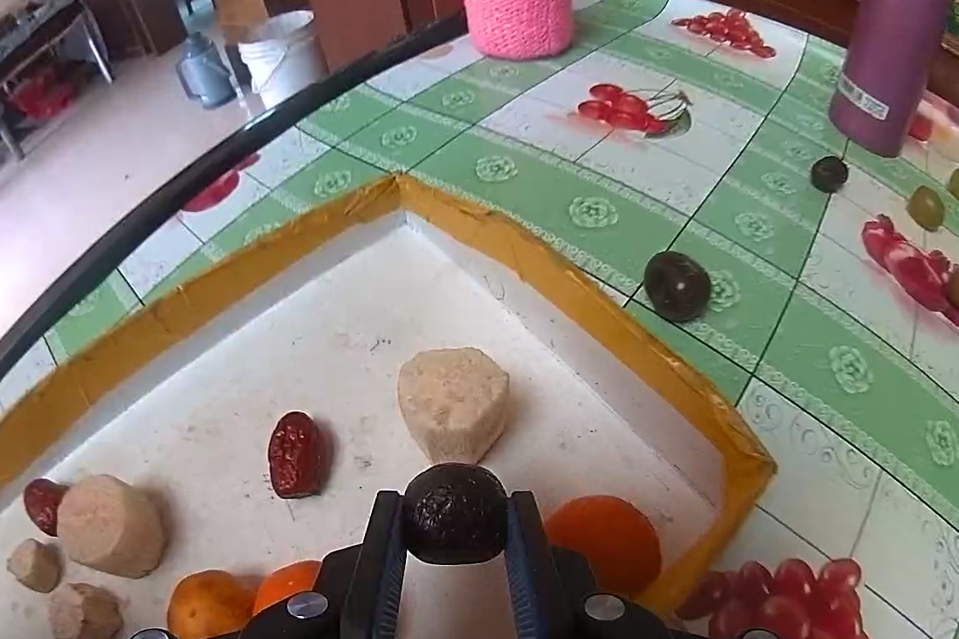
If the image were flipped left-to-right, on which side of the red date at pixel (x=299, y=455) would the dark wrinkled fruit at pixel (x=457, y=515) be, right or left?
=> left
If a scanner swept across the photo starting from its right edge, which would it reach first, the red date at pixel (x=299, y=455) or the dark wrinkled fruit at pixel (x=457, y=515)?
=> the dark wrinkled fruit
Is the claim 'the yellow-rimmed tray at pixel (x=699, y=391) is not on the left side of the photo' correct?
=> yes
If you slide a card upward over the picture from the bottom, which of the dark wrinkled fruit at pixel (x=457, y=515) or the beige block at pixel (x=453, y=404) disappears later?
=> the beige block
